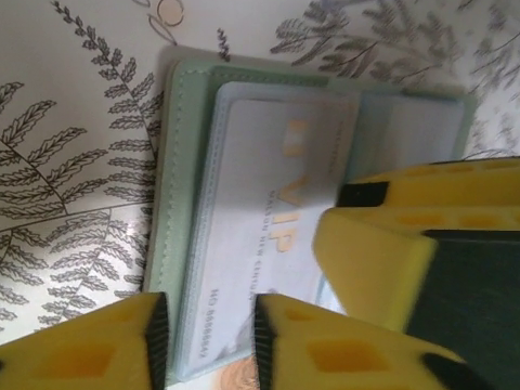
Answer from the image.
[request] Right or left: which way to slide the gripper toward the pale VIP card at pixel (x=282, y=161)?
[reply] Right!
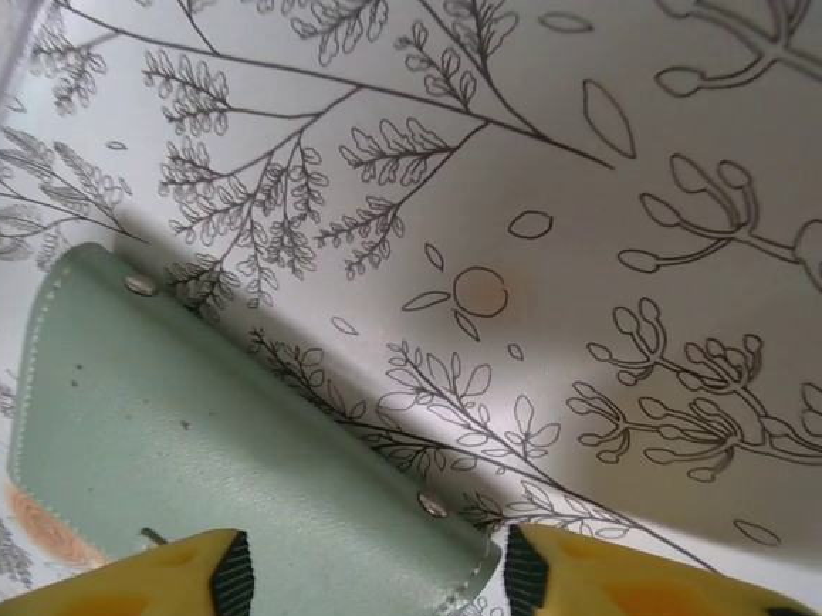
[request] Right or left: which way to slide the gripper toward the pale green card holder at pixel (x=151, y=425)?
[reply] Left!
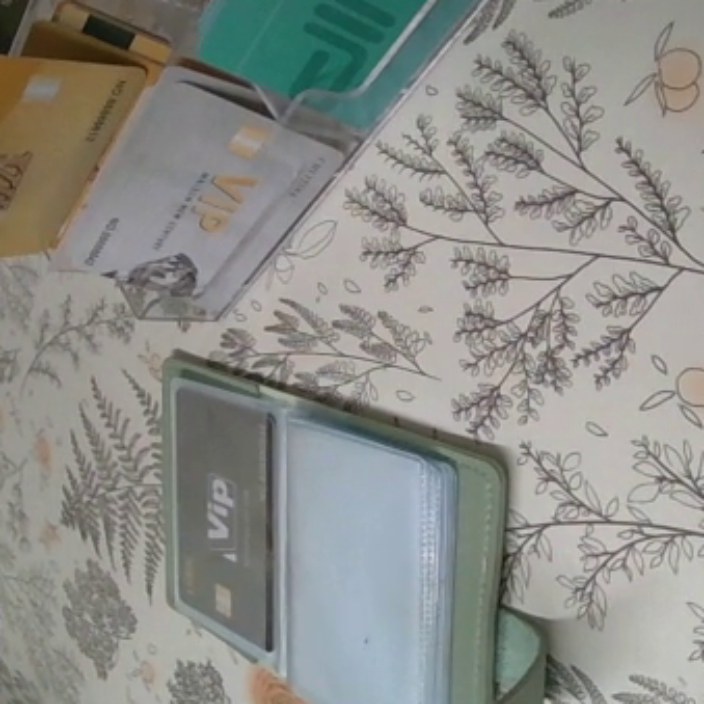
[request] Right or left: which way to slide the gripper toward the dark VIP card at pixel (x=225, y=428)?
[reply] Left!
